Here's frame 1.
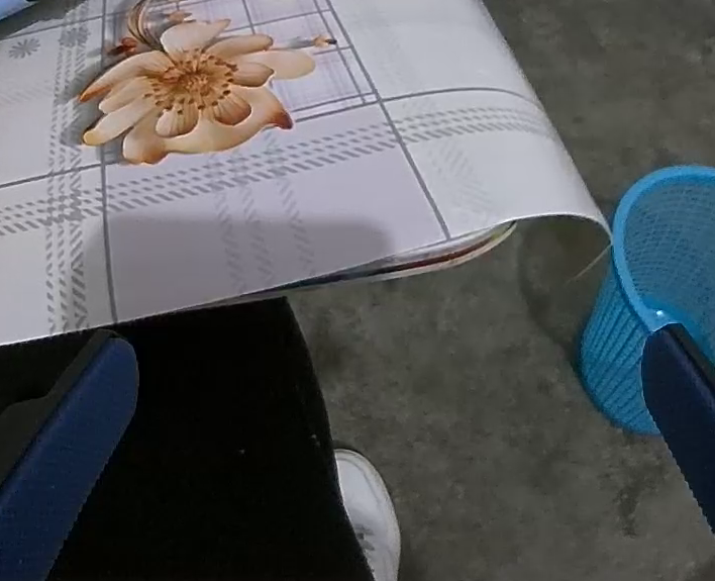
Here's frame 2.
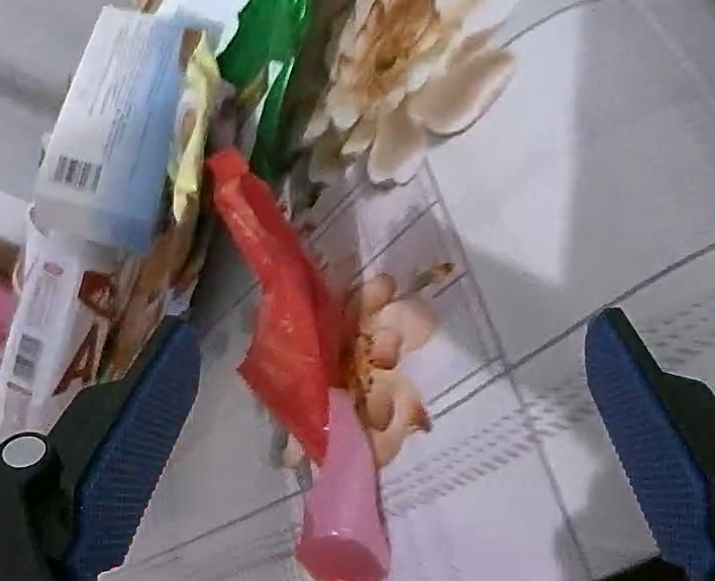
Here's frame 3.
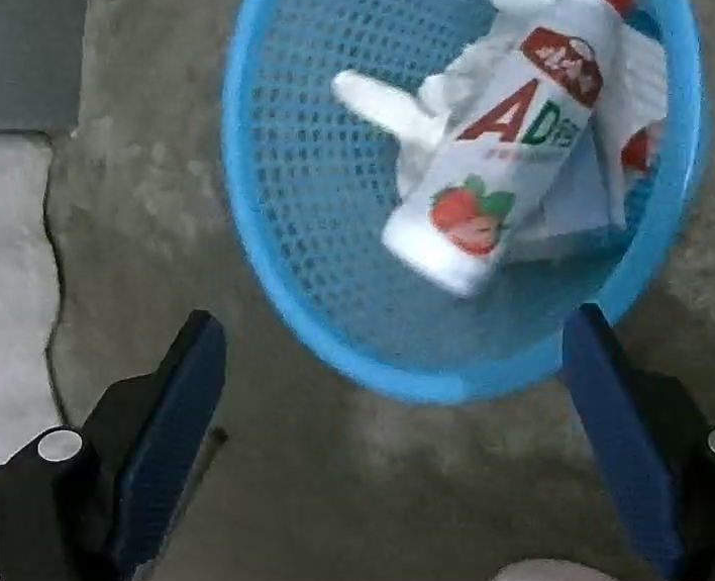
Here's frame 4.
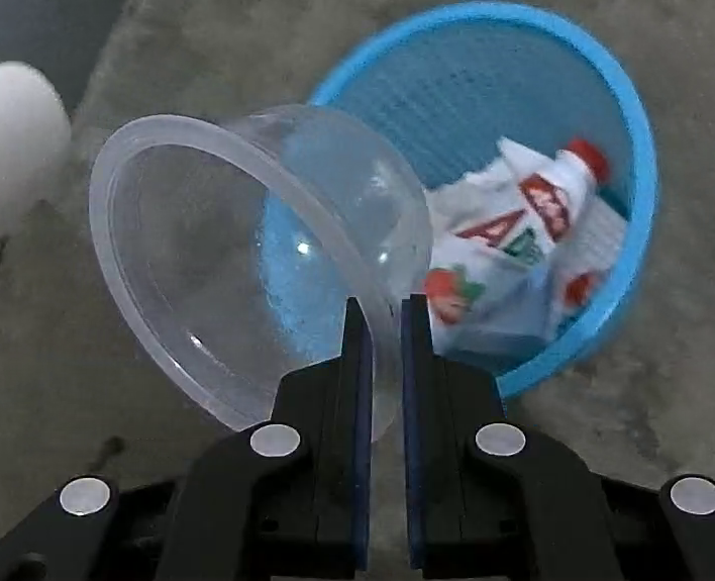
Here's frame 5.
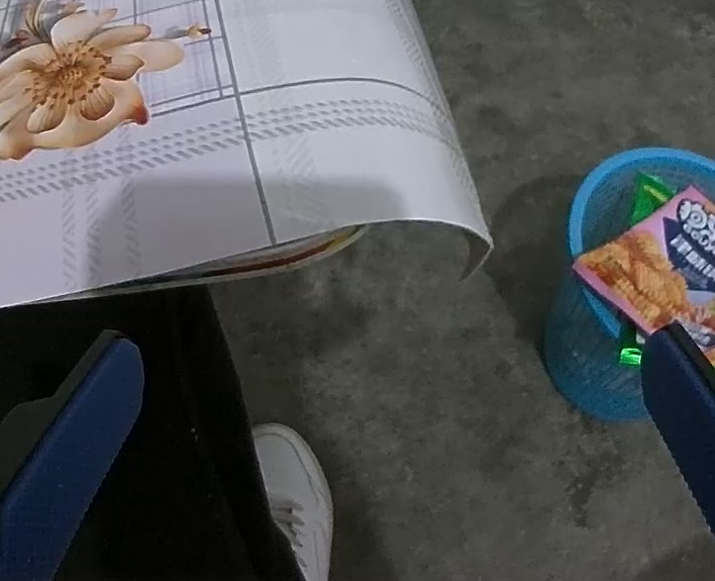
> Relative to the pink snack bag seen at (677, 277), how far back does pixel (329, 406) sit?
By about 174 mm.
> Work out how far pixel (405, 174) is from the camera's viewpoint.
It's 198 mm away.
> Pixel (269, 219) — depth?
Looks like 181 mm.
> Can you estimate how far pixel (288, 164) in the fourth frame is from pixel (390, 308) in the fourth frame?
approx 32 mm
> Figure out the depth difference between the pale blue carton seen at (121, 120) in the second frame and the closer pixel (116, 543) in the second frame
246 mm.
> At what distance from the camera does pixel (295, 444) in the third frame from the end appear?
It's about 733 mm away.
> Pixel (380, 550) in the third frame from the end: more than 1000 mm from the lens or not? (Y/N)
N
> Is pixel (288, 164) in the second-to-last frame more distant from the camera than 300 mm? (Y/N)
N
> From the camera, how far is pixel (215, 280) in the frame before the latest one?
Its depth is about 157 mm.
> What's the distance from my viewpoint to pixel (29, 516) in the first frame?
75 mm, roughly.
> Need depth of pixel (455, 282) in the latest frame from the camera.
I'd estimate 731 mm.
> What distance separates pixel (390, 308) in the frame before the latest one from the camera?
Looks like 112 mm.
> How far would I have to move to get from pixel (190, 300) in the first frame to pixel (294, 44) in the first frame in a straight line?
Estimated: 118 mm.
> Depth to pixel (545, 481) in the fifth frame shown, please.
Maybe 618 mm.
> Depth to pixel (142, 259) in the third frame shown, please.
Roughly 936 mm.
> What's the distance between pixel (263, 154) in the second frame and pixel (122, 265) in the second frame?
It's about 148 mm.
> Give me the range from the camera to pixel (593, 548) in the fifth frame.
The depth is 582 mm.
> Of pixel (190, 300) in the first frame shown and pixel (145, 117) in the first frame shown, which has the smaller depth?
Pixel (190, 300) in the first frame shown sits closer.
